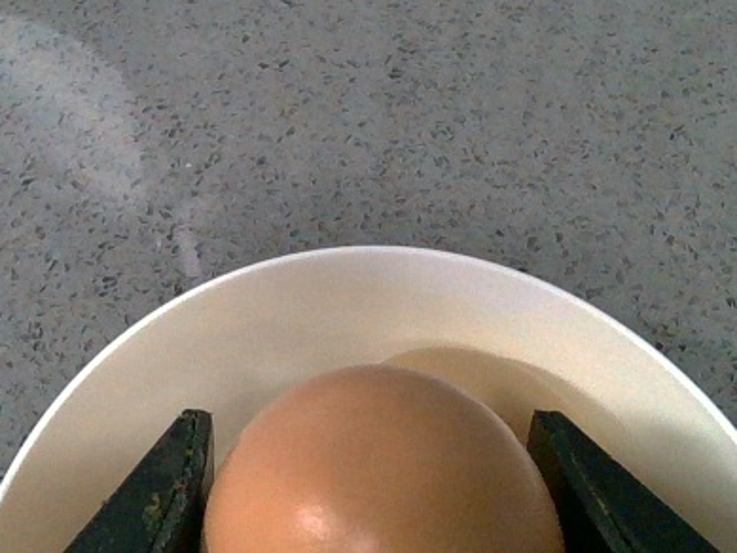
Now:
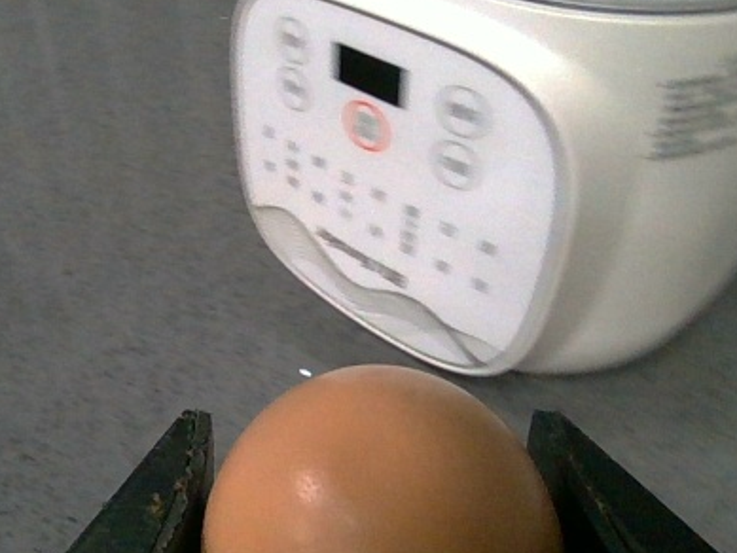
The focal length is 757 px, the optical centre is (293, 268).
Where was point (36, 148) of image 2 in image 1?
out of view
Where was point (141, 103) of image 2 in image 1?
out of view
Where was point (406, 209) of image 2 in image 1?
out of view
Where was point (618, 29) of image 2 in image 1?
out of view
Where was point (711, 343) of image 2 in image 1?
out of view
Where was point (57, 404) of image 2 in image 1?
out of view
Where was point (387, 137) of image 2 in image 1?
out of view
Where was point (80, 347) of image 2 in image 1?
out of view
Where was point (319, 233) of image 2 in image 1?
out of view
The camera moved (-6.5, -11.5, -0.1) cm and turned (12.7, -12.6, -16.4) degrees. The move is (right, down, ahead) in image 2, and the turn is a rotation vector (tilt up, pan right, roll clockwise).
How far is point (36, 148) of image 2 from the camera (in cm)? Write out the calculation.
In image 1: out of view, so can't triangulate
Depth ≈ 46.9 cm
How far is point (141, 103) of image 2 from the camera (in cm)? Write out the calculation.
In image 1: out of view, so can't triangulate
Depth ≈ 50.8 cm
